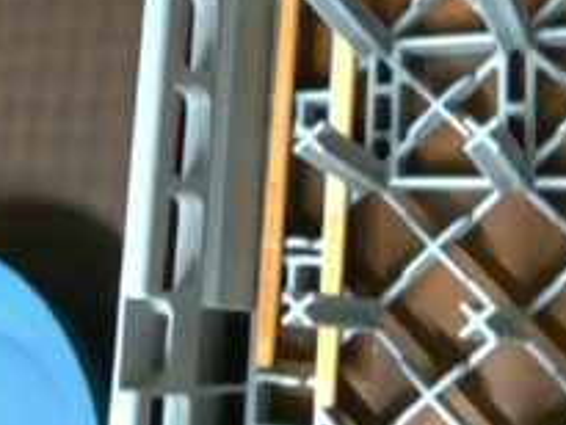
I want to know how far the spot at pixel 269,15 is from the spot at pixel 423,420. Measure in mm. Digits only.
171
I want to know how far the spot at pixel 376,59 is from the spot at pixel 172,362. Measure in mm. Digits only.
143
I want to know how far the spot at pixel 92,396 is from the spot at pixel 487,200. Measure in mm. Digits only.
170
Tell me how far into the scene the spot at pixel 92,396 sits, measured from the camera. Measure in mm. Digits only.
356
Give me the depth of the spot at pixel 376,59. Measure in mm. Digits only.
357
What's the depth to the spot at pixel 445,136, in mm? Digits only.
352
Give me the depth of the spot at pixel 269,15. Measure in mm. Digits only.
371
